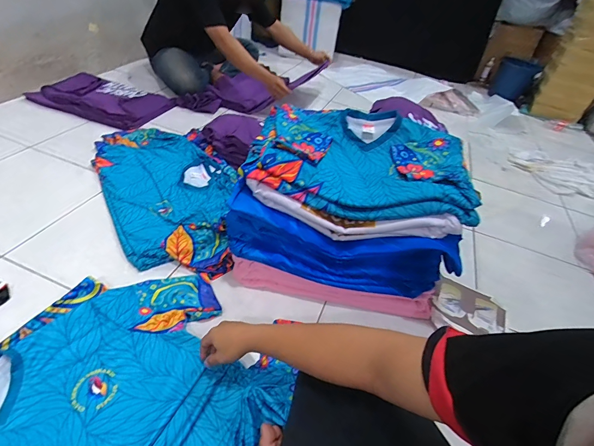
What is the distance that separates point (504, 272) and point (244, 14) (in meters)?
2.218

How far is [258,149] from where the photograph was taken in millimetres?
738

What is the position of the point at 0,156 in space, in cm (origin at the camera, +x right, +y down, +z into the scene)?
(-104.7, -23.6, 117.0)

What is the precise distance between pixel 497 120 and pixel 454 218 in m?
2.032

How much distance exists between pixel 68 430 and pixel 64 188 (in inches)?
30.60

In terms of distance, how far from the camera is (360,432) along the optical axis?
54.9 centimetres

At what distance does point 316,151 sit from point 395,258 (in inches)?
12.49

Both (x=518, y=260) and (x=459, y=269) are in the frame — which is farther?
(x=518, y=260)

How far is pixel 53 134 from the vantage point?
1.310 m

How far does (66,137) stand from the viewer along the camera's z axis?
1.304 metres

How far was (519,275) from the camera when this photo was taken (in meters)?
1.149

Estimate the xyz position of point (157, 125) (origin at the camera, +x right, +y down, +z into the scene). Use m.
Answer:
(-0.621, -0.436, 1.479)

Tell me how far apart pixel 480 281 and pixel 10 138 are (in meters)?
1.793

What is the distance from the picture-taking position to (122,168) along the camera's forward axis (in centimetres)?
114.5

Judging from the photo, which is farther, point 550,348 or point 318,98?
point 318,98

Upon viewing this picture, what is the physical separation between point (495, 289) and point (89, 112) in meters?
1.762

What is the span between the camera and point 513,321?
3.611 ft

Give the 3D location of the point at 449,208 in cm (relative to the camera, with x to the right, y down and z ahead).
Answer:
(31.7, -3.1, 69.0)

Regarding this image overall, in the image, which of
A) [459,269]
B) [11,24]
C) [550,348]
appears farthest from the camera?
[11,24]

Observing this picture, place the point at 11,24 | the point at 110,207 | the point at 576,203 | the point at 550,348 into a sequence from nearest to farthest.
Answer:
the point at 550,348 → the point at 110,207 → the point at 11,24 → the point at 576,203

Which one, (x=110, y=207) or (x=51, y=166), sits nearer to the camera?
(x=110, y=207)

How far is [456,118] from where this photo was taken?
214.6 centimetres

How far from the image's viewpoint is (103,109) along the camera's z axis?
4.819 ft
